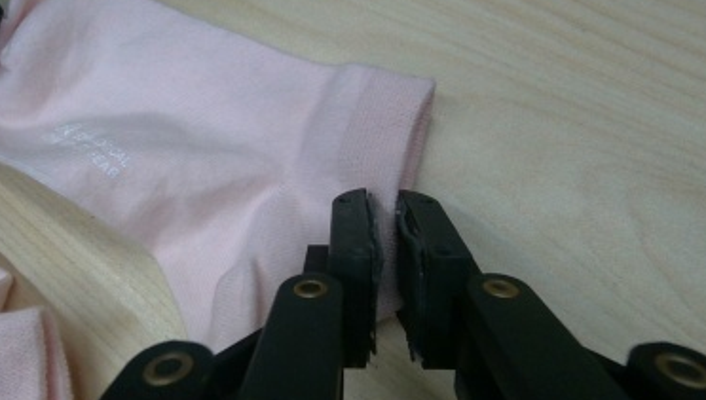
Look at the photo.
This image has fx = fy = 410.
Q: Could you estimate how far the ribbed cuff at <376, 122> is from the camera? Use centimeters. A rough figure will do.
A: 10 cm.
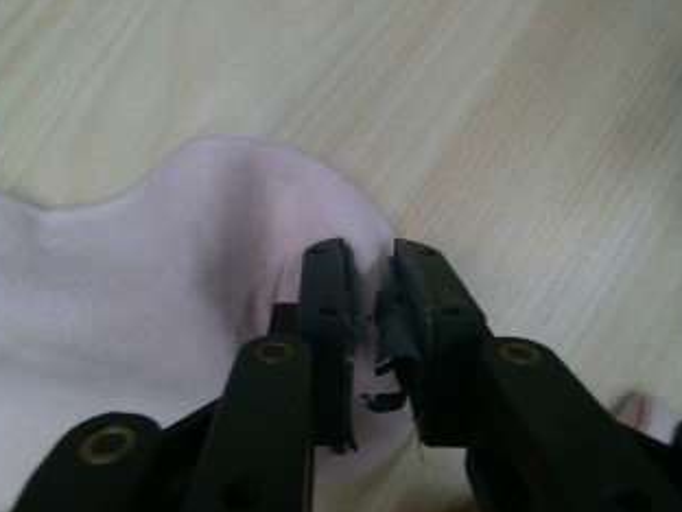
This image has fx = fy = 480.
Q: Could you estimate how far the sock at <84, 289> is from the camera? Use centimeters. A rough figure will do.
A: 9 cm.
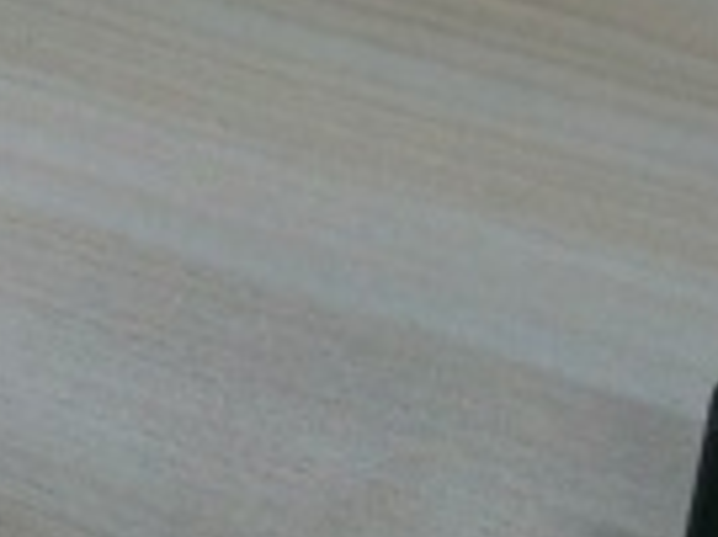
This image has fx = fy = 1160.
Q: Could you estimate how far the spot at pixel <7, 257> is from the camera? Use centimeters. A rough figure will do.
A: 12 cm.
